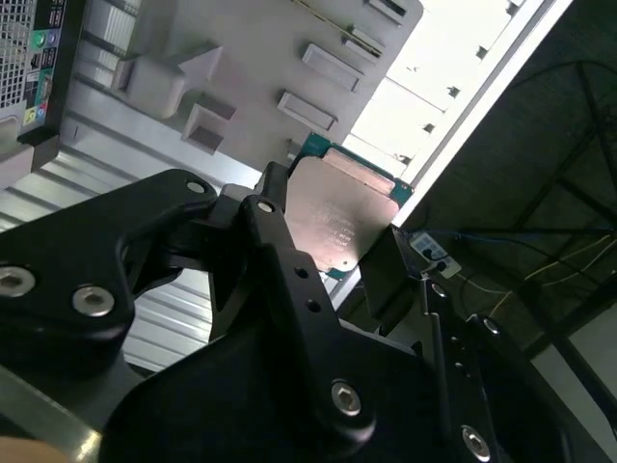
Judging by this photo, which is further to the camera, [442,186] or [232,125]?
[442,186]

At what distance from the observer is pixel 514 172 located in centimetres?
124.9

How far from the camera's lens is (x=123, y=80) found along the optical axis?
329 millimetres

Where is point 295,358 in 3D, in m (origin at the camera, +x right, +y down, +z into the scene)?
(-0.002, 0.022, 0.066)

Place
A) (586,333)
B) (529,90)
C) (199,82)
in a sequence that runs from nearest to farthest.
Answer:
(199,82) → (529,90) → (586,333)

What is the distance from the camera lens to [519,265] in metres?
1.435

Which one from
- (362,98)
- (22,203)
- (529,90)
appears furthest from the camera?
(529,90)

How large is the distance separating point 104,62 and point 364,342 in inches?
15.10

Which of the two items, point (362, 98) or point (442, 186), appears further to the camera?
point (442, 186)

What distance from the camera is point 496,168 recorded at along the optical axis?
4.078 feet

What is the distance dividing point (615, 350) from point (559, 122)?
71.1 centimetres

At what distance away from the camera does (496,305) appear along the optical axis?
5.131 ft

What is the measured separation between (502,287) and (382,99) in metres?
1.405

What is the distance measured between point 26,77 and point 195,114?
0.452ft

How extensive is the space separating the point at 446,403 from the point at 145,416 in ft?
0.176

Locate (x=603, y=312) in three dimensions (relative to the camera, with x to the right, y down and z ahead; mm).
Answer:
(908, 252, 1154)

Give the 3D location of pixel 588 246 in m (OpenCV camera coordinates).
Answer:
(1.043, 0.063, 1.398)

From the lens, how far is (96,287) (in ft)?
0.205

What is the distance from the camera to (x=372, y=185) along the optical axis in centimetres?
13.9

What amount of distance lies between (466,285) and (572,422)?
1563 mm

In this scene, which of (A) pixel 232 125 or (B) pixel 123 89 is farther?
(A) pixel 232 125

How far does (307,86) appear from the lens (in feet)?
1.171

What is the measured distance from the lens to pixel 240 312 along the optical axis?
90mm
